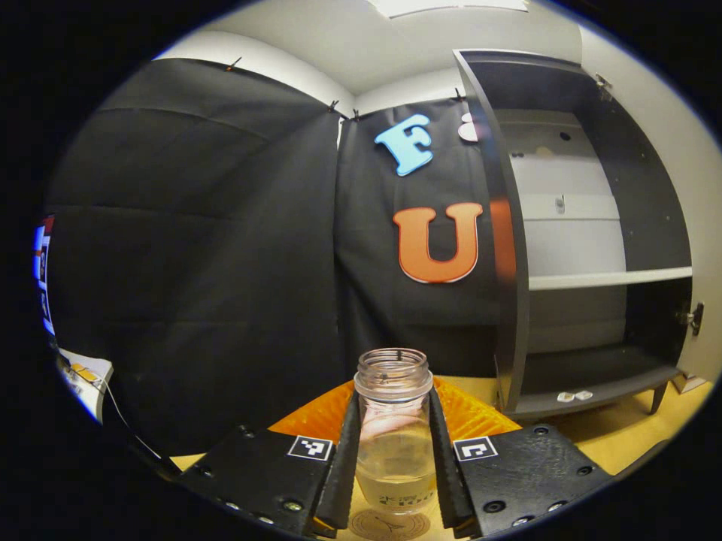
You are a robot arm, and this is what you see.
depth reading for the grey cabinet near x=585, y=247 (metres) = 0.35
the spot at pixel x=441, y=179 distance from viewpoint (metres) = 0.75
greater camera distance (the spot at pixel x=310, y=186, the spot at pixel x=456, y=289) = spot at pixel x=310, y=186
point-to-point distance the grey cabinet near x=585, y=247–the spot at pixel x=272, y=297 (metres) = 0.88
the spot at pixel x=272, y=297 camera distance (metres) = 0.75
